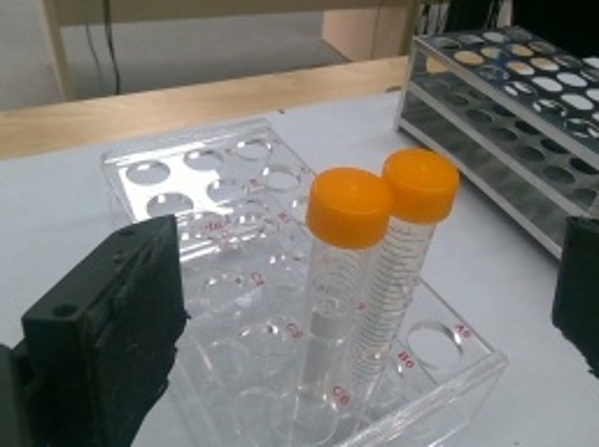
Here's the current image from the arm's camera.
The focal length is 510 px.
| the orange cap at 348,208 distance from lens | 12.0 centimetres |
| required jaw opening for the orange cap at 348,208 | 1.9 centimetres |
